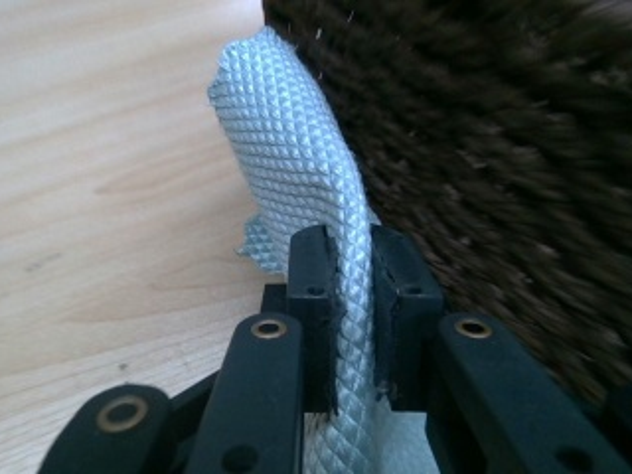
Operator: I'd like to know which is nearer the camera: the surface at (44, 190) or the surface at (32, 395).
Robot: the surface at (32, 395)
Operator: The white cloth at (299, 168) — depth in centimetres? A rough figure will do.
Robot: 10 cm
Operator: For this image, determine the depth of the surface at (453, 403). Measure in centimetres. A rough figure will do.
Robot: 7 cm
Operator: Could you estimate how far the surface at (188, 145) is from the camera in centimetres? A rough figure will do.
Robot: 20 cm
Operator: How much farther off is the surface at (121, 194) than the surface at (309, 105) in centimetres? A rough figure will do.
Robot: 8 cm
